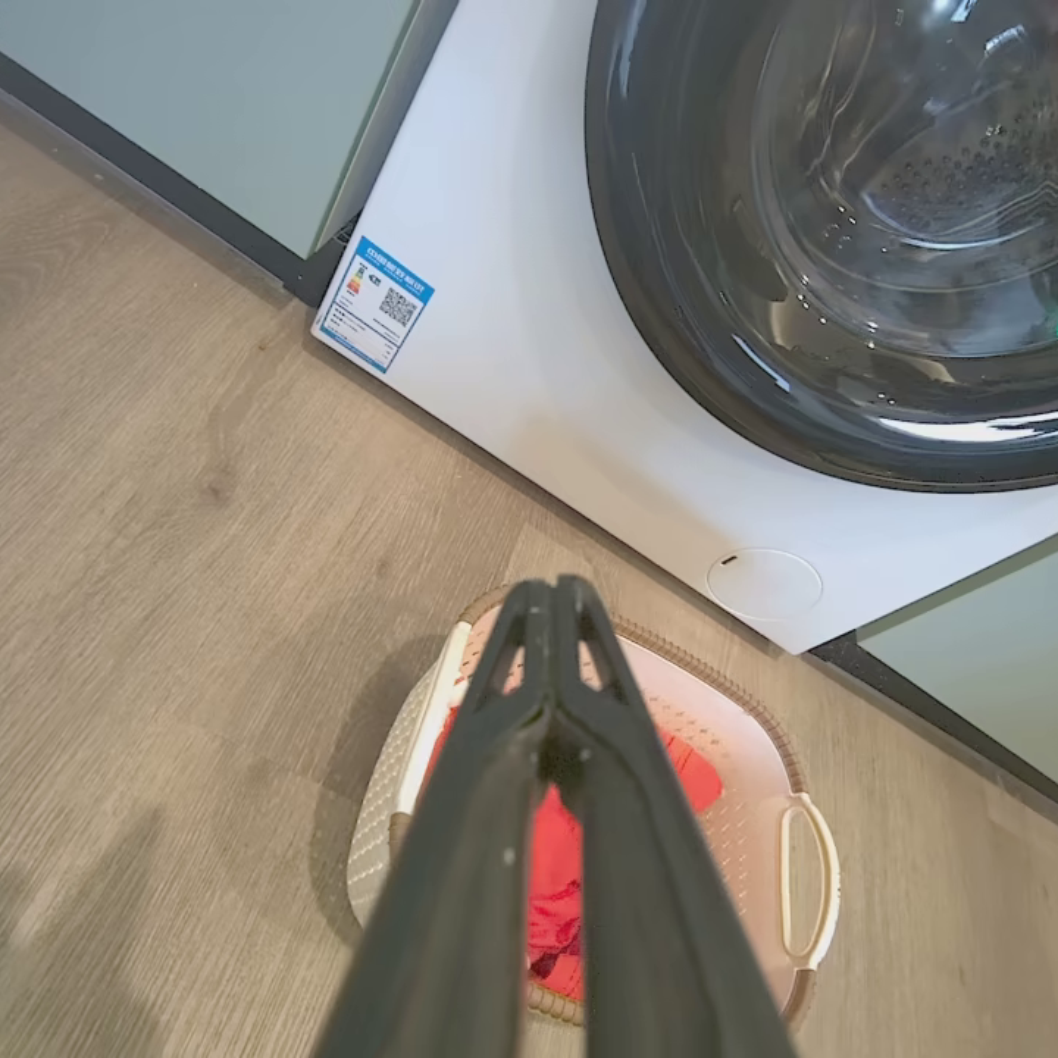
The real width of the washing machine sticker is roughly 6.7 cm.
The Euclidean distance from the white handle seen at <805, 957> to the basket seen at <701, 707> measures 17.2 cm.
